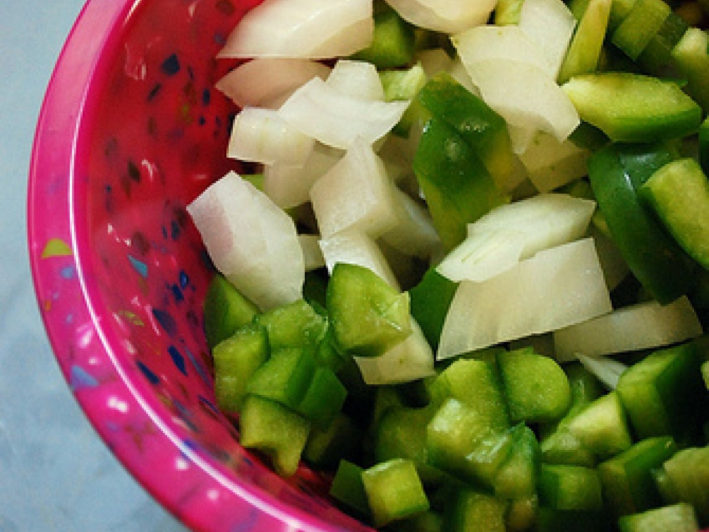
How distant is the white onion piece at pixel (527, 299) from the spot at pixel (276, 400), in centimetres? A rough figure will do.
Straight line: 4 centimetres.
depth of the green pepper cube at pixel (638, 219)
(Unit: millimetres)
I'd estimate 183 millimetres.
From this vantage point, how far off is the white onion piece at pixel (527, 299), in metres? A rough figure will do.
Somewhere near 0.19 metres.
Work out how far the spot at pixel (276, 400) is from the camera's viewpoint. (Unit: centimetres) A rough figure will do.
Depth: 18 centimetres.
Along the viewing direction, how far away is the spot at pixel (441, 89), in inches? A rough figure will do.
About 8 inches.
